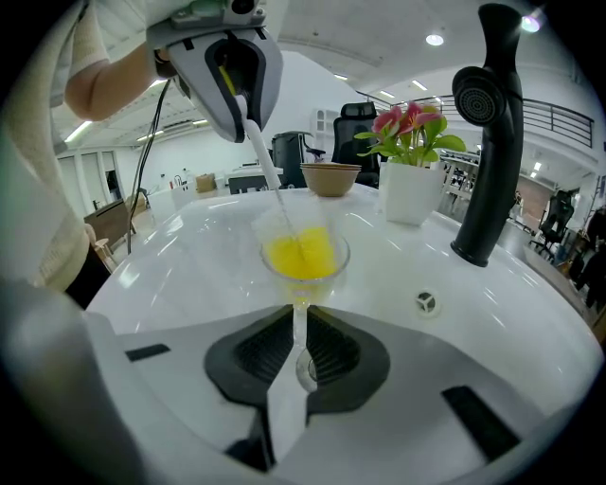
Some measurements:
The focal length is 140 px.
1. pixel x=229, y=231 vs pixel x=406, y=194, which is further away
Pixel x=229, y=231
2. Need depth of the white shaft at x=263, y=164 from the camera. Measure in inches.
About 3.7 in
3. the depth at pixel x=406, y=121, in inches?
About 4.1 in
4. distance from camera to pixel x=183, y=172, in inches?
About 132.0 in
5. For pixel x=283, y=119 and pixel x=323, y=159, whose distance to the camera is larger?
Pixel x=283, y=119
